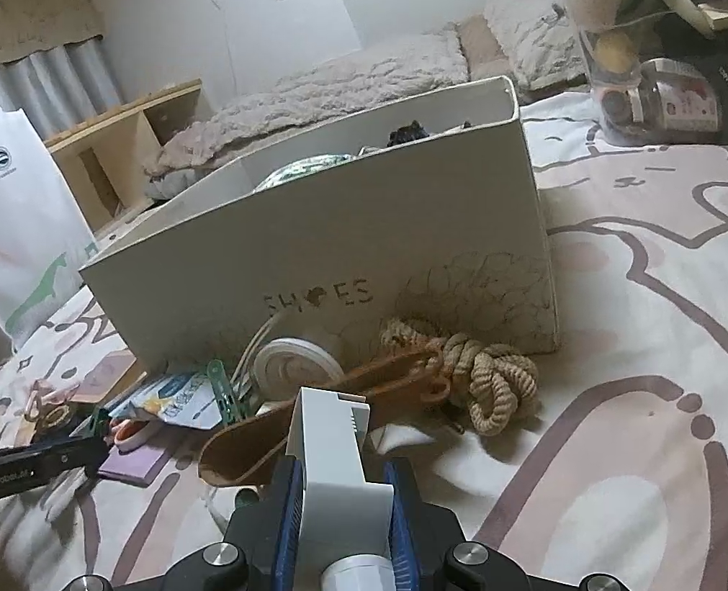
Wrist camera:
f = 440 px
<question>What depth would a depth sensor at the camera report for the surface at (104,448)?</question>
<answer>Approx. 25.6 centimetres</answer>
<question>Which is more close to camera, the surface at (268,396) or the surface at (392,50)?</question>
<answer>The surface at (268,396)</answer>
<question>Tell me how far it is between the surface at (141,445) and the surface at (19,330).</question>
<answer>Approx. 47.6 centimetres</answer>
<question>depth check: the surface at (3,492) beyond the surface at (141,445)?</question>
<answer>No</answer>
<question>I want to know how far the surface at (478,15) is from the camera.</question>
<answer>Approx. 101.7 centimetres</answer>
<question>Less than 40 centimetres between the lens and the surface at (19,330)?</question>
<answer>No</answer>
<question>The surface at (392,50) to the surface at (104,448), how far?</question>
<answer>Approx. 105.8 centimetres</answer>
